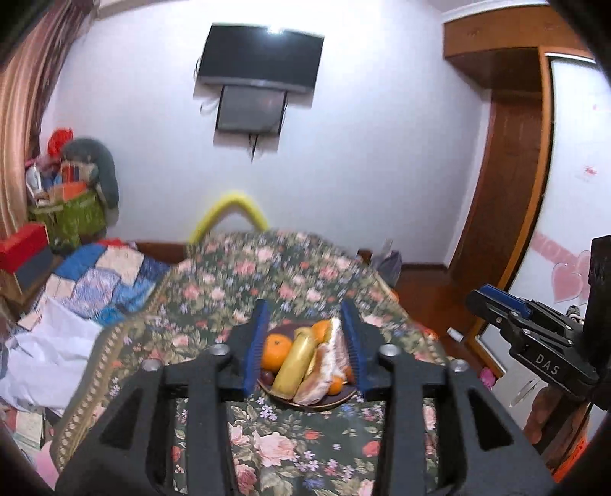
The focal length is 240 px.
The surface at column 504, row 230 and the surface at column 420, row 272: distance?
about 95 centimeters
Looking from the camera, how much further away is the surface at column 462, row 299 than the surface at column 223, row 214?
about 33 centimeters
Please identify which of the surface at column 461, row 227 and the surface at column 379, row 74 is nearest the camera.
the surface at column 379, row 74
